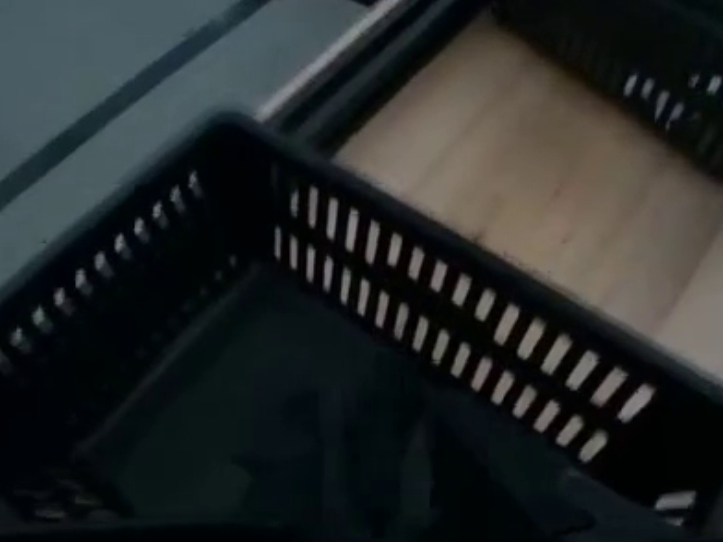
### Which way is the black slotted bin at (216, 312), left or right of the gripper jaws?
left

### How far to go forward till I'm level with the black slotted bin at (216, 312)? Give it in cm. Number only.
8.7

